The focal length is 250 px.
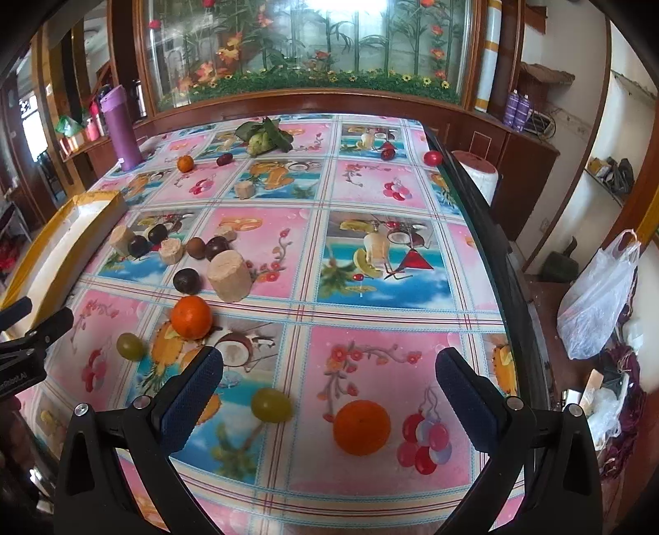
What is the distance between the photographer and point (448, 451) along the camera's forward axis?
0.125 meters

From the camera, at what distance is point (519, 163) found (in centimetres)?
94.6

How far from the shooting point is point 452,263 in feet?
0.778

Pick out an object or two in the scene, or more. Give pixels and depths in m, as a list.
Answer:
- orange (362, 427): 0.142 m
- green grape (271, 405): 0.136 m

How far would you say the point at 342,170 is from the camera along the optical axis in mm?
360

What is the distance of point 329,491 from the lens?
0.112 m

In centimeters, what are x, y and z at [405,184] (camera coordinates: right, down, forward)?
(11.2, -12.9, 33.5)

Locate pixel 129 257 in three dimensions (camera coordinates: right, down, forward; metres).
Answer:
(-0.245, -0.021, 0.244)

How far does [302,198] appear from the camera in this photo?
307 millimetres

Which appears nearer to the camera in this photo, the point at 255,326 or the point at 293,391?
the point at 293,391

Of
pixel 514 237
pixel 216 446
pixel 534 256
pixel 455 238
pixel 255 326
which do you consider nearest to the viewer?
pixel 216 446

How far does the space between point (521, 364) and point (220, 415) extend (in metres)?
0.241

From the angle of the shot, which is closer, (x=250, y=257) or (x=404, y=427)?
(x=404, y=427)

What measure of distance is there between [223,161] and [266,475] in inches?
17.07

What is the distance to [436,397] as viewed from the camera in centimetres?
15.3

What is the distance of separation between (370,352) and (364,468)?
0.085 m

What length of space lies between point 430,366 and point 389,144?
0.410 m

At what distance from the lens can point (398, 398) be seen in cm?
15.5
